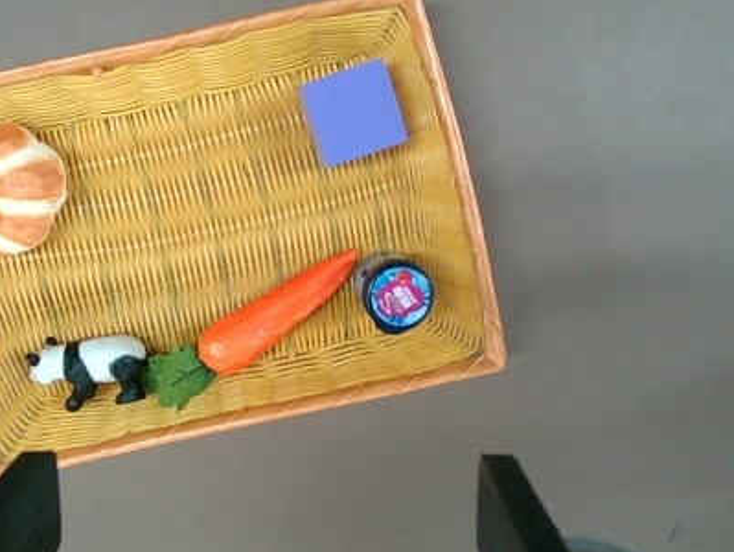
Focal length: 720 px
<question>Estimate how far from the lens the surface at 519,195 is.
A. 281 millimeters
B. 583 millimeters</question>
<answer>B</answer>
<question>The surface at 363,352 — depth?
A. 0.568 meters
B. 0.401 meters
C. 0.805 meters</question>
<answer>A</answer>
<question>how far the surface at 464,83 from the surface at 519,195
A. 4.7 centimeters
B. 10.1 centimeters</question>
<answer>B</answer>
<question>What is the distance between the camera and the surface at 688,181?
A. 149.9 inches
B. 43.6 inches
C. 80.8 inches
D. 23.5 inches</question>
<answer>D</answer>
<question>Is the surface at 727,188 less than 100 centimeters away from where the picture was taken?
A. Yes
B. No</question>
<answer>A</answer>
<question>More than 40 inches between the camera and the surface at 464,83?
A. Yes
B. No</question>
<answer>B</answer>
